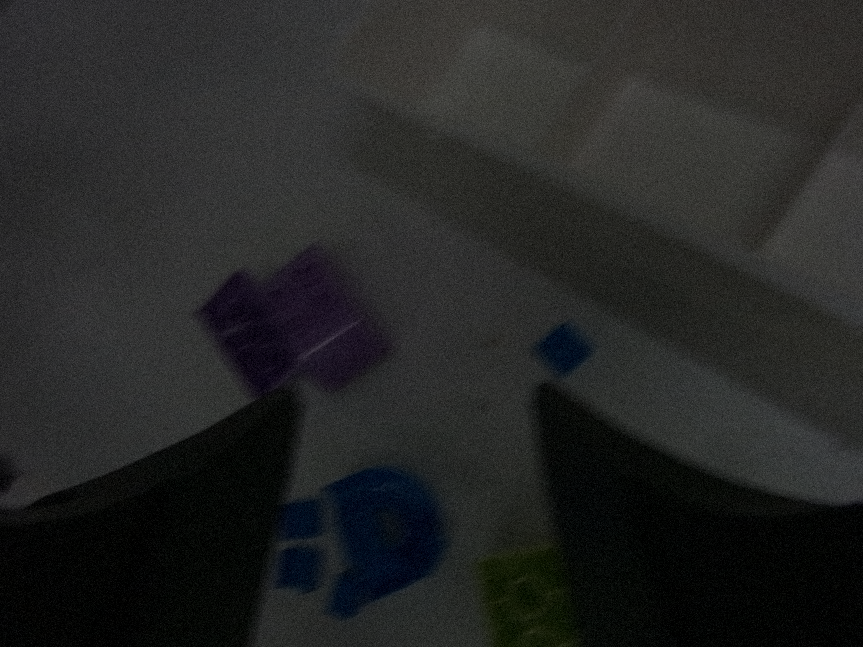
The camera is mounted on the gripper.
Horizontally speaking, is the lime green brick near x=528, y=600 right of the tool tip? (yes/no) yes
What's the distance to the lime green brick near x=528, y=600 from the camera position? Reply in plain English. The z-distance from the camera to the lime green brick near x=528, y=600 is 181 mm.
